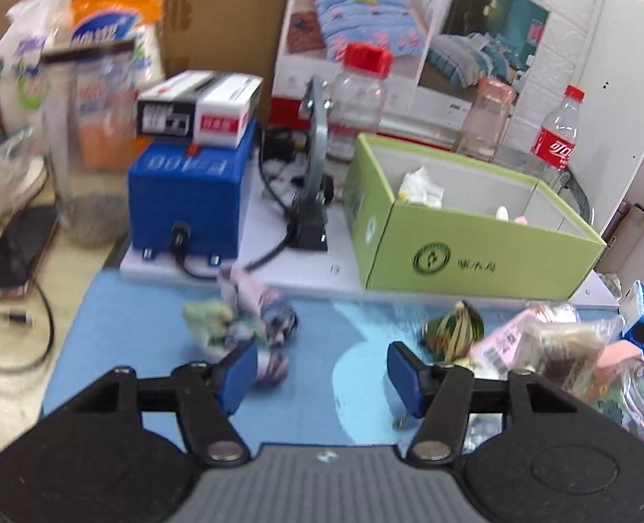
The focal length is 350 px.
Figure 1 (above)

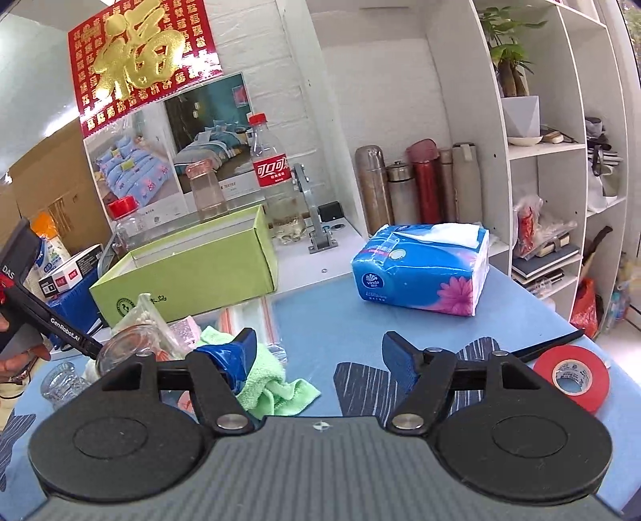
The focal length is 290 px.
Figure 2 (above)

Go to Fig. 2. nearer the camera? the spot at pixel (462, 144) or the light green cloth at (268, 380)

light green cloth at (268, 380)

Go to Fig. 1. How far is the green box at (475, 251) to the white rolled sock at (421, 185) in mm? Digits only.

126

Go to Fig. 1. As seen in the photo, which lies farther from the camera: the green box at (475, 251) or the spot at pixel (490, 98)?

spot at pixel (490, 98)

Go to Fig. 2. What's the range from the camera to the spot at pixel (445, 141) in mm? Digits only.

656

